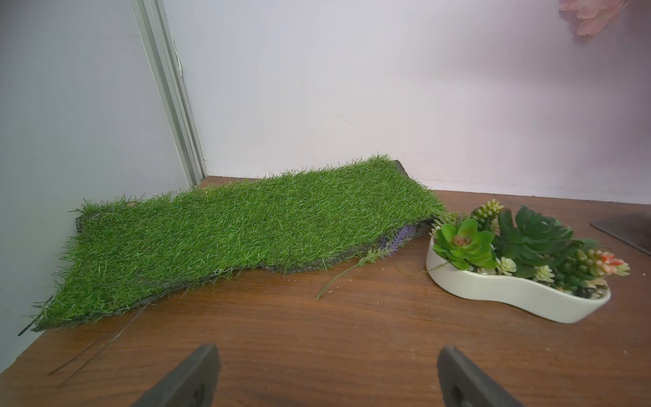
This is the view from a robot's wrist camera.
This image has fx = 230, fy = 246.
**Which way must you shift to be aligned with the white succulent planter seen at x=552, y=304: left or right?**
Right.

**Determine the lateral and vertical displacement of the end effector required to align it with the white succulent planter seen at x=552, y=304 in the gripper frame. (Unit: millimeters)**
Right 228 mm and down 85 mm.

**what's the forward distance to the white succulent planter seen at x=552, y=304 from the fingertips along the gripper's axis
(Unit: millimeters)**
Roughly 106 mm.

